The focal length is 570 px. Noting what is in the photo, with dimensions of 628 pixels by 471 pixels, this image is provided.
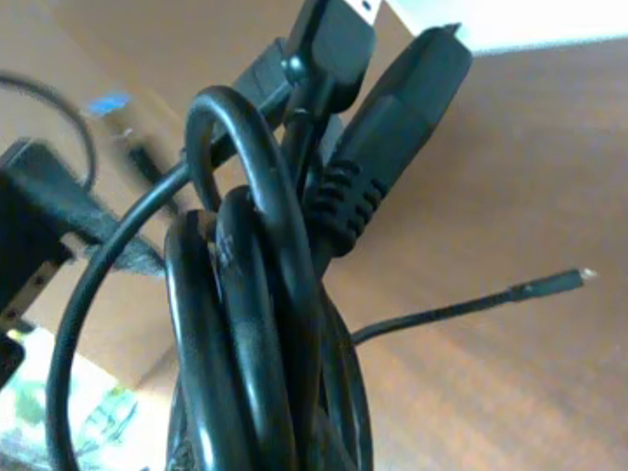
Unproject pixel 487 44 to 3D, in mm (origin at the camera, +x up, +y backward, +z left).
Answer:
(300, -901, -270)

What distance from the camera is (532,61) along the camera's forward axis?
2.605 ft

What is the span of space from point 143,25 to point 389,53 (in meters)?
0.427

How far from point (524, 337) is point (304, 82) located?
1.408 ft

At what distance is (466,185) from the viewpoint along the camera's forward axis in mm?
704

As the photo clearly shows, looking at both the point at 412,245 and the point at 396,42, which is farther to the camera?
the point at 396,42

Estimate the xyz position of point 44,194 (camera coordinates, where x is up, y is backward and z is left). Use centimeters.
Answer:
(1.6, -21.6, 10.6)

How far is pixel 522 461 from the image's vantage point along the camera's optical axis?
0.420m

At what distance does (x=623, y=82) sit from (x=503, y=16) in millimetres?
250

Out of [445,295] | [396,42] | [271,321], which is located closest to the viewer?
[271,321]

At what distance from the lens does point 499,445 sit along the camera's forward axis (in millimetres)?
442

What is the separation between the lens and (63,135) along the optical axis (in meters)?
0.842

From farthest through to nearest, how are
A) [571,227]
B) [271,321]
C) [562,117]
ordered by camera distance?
[562,117] → [571,227] → [271,321]

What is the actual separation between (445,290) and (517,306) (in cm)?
9.2

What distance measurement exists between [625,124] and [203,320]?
0.617 meters

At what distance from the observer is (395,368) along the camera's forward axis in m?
0.574

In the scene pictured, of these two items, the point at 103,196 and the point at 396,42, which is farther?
the point at 396,42

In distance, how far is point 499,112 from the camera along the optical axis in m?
0.767

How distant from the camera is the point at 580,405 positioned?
421mm

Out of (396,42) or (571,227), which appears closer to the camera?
(571,227)

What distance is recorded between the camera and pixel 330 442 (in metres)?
0.077

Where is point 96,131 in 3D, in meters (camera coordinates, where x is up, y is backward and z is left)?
(0.161, -0.857, 0.338)

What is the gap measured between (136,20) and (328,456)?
0.898 meters
